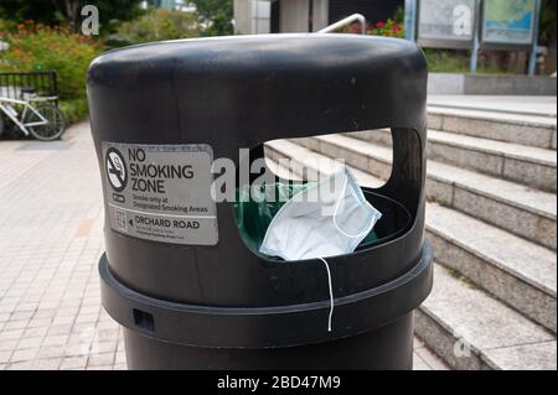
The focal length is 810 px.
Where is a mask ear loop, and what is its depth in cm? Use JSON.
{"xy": [330, 294], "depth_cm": 120.6}
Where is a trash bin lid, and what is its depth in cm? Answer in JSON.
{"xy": [264, 86], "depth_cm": 112.4}
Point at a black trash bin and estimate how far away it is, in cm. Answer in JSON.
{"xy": [201, 235], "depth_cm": 117.7}
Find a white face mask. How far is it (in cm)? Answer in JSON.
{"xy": [321, 223], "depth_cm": 129.3}
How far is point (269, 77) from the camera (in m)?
1.12
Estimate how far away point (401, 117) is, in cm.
123.6
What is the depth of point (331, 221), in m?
1.29
